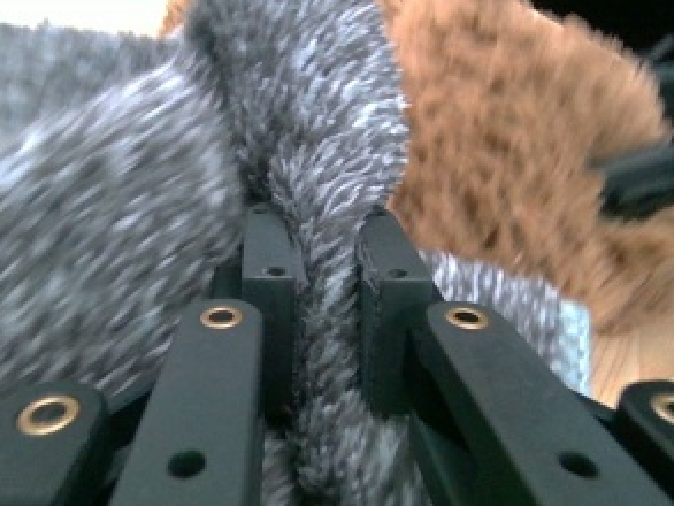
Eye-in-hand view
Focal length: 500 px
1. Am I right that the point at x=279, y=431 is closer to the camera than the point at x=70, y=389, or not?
No
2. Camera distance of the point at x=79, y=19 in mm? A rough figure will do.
Around 330 millimeters
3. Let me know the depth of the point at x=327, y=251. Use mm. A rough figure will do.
Around 96 millimeters
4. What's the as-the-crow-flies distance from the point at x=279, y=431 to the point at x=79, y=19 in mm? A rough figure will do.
Around 353 millimeters
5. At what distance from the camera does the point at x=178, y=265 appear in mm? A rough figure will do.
Around 104 millimeters
